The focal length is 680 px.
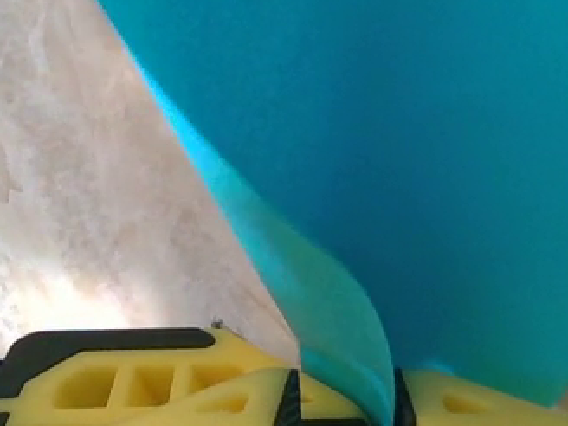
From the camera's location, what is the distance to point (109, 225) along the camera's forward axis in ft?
0.673

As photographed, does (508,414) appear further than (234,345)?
No

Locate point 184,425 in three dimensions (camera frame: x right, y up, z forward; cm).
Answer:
(-1.1, -2.3, 7.7)

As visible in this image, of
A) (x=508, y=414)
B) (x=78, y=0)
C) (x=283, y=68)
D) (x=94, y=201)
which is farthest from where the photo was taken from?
(x=94, y=201)

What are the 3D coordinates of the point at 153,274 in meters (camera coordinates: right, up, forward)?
(-0.035, -0.016, 0.192)

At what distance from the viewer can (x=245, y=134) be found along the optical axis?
4.24 inches

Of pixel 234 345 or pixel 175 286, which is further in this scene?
pixel 175 286

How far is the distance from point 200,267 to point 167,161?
26 mm

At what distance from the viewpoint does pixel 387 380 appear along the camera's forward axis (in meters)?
0.107

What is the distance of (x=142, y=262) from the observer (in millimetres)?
195

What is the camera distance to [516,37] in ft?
0.241

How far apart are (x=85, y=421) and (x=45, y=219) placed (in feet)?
0.484

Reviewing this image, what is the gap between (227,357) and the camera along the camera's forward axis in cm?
13.4

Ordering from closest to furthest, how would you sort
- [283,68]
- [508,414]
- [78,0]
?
1. [508,414]
2. [283,68]
3. [78,0]

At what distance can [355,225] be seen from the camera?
0.337ft

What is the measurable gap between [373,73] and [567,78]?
0.027m

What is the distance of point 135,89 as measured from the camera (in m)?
0.162

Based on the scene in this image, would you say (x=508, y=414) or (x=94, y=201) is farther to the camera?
(x=94, y=201)

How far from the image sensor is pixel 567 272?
3.21 inches

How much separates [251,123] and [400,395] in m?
0.047

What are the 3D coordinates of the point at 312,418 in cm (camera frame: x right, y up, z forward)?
(0.5, -3.5, 12.1)

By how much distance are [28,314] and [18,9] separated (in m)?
0.165

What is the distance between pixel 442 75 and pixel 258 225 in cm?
4.6
